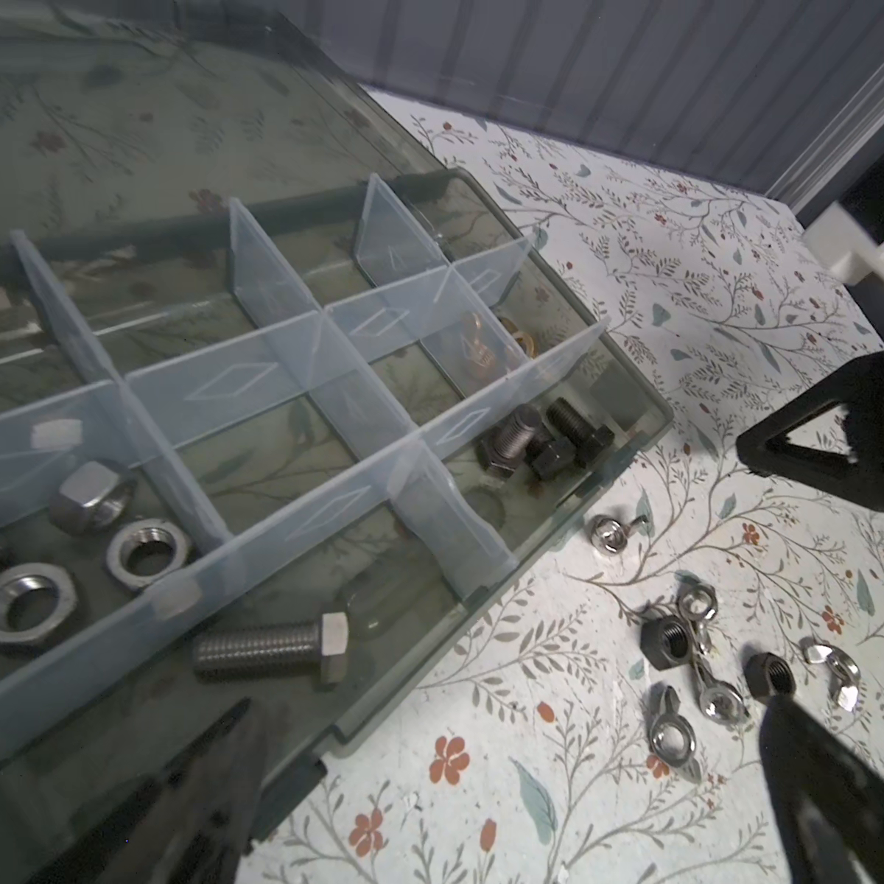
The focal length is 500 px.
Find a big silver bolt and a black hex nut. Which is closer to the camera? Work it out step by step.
Big silver bolt: pixel (244, 652), depth: about 16.9 cm
Black hex nut: pixel (667, 639), depth: about 26.3 cm
Depths: 16.9 < 26.3
Closer: big silver bolt
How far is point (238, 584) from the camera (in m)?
0.17
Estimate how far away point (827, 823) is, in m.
0.08
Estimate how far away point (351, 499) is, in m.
0.19
